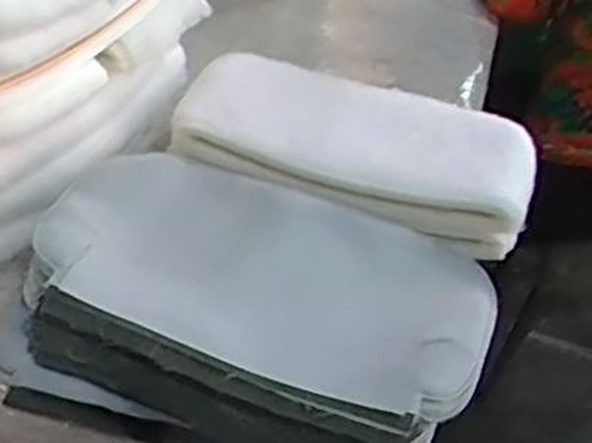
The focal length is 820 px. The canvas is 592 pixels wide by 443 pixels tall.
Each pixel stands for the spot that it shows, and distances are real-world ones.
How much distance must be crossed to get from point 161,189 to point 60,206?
0.362 feet

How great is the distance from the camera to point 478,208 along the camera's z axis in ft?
3.265

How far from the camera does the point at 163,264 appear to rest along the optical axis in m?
0.813

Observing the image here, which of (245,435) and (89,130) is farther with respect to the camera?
(89,130)

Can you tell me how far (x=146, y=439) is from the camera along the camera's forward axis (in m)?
0.836

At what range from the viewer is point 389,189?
1015 millimetres

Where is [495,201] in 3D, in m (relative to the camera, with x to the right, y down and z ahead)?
(0.250, -0.026, 1.041)

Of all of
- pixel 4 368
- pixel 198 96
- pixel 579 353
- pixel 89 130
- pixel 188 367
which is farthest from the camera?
pixel 579 353

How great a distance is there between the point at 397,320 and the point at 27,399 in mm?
393

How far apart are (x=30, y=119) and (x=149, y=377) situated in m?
0.344

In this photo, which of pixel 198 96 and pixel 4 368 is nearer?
pixel 4 368

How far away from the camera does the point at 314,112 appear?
3.381 ft

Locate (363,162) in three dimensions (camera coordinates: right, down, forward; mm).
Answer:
(84, -73, 1023)

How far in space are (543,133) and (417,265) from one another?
64.5cm

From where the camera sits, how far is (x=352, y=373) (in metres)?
0.772

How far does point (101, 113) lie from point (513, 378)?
1.157 metres

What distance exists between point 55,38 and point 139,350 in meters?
0.325

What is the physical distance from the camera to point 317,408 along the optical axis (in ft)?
2.513

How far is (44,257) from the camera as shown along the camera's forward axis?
82.9 centimetres

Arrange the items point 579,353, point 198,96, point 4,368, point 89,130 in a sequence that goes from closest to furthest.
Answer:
point 4,368
point 89,130
point 198,96
point 579,353

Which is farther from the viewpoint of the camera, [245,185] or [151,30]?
[151,30]

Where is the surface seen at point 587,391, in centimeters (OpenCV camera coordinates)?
(64.4, 37.7, 184.5)

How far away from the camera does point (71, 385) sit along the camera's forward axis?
84.7cm
